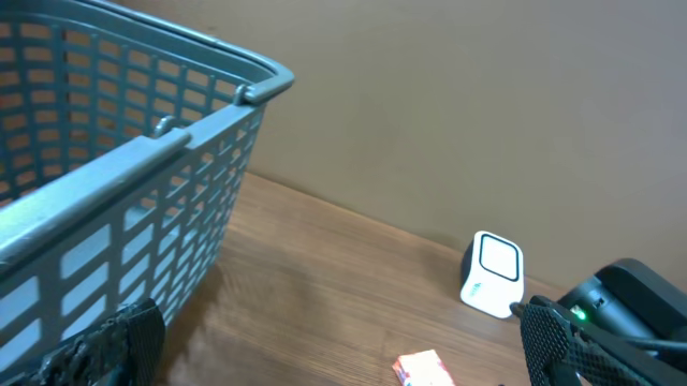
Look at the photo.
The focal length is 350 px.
What's the approach-axis offset to the red packet from the fingertips? Roughly is fine.
Answer: Roughly 0.20 m.
State whether the red packet appears left or right of the gripper.
Answer: Right, no doubt.
In image space from the wrist cam, does the gripper go up or down toward the red packet?
Answer: Down, in the camera frame.
